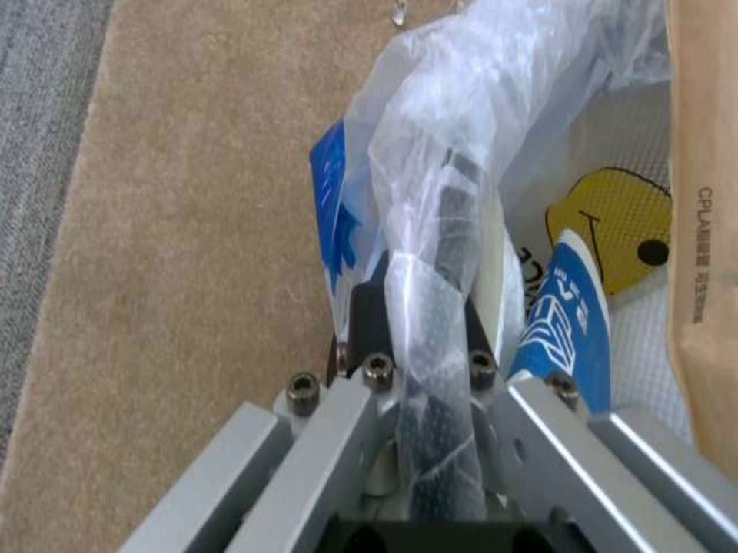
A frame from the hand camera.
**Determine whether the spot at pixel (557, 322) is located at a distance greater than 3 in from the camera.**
yes

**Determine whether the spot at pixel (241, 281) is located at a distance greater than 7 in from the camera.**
yes

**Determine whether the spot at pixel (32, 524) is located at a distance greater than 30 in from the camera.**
no

